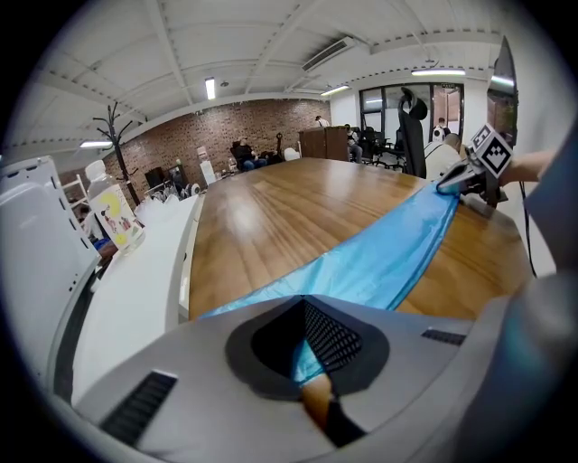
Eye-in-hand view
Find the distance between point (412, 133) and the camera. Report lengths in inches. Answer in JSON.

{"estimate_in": 20.2}

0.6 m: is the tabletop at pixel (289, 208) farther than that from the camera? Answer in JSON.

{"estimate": false}

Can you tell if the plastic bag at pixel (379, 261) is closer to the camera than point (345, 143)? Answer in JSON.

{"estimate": true}

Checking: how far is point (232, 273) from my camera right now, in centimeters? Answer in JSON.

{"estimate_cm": 14.1}

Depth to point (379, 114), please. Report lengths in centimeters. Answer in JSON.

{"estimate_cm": 332.2}

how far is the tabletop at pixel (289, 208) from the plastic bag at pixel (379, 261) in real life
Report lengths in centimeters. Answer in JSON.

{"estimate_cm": 17.7}

